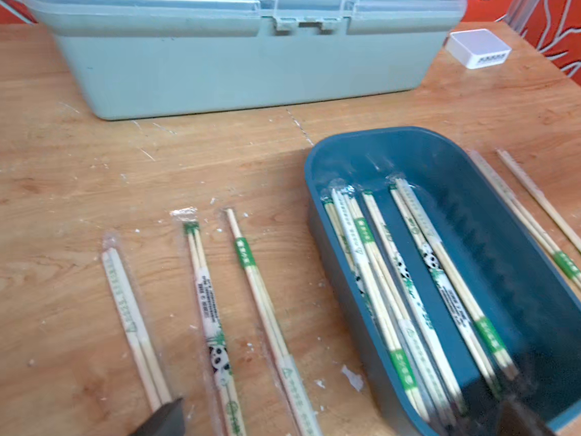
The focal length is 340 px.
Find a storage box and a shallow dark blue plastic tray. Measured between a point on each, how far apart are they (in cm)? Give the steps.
Storage box: at (191, 19), depth ≈ 27.7 cm
Shallow dark blue plastic tray: at (538, 315), depth ≈ 27.7 cm
Gap in the image plane ≈ 35.9 cm
Depth gap = 27.7 - 27.7 = 0.0 cm
Distance = sqrt(gap in the image plane^2 + depth gap^2) = sqrt(35.9^2 + 0.0^2) = 35.9 cm
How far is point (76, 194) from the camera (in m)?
0.284
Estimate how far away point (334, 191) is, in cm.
33.1
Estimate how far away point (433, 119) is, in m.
0.457
